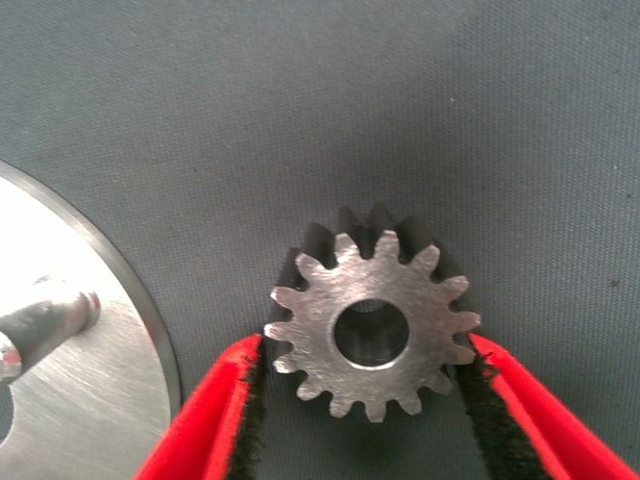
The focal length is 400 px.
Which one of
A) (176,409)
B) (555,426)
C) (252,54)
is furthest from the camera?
(176,409)

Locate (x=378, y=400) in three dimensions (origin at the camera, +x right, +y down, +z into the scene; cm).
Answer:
(1.2, 3.4, 8.3)

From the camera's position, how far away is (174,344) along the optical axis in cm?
10.9

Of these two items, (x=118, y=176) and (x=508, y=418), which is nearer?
(x=508, y=418)

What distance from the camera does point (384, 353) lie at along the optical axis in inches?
3.28

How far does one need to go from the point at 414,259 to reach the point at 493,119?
40 millimetres

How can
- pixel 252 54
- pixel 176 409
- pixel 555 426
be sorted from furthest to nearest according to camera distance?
pixel 176 409, pixel 252 54, pixel 555 426

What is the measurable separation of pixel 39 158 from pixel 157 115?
3.2 centimetres

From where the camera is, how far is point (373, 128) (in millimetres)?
92

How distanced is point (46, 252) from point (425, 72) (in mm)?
98

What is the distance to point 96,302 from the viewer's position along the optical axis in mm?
100

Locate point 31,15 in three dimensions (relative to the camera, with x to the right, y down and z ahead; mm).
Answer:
(-63, -49, 90)

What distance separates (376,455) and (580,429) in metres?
0.07

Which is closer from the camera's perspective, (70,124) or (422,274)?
(422,274)

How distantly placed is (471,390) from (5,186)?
0.11m

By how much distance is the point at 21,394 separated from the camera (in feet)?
0.36

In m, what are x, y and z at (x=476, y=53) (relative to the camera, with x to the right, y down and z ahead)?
(0.034, -0.040, 0.087)

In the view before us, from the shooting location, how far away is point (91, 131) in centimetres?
9.5

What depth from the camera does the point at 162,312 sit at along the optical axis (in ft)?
0.35

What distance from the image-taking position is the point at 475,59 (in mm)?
87

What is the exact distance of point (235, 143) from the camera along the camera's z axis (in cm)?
9.4

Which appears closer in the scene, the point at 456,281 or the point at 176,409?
the point at 456,281

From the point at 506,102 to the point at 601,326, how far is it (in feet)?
0.21
